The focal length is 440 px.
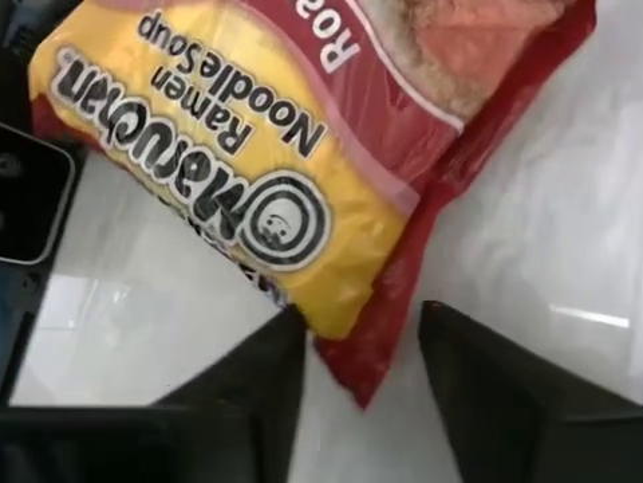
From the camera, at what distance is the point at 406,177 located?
8.3 cm

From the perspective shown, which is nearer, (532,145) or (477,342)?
(477,342)

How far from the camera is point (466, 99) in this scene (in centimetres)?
8.2

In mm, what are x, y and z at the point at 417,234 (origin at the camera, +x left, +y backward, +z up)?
(-20, -90, 2)

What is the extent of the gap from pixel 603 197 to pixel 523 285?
2.6 cm

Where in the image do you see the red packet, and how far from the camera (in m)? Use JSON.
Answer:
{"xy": [334, 175], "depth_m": 0.084}

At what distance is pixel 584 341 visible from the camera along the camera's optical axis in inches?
3.65

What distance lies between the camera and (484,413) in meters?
0.073

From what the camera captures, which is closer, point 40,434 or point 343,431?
point 40,434

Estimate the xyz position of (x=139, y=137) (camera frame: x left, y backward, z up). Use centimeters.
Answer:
(4.1, -9.8, 2.4)

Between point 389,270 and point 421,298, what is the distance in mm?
19

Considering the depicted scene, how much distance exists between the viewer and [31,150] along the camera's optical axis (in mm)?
143

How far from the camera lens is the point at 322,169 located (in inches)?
3.34

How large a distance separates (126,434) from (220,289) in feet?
0.296

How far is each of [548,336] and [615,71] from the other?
0.063 m

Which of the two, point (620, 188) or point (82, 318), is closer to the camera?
point (620, 188)

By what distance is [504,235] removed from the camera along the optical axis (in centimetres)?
10.2

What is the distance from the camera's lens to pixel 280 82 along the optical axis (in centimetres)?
8.9
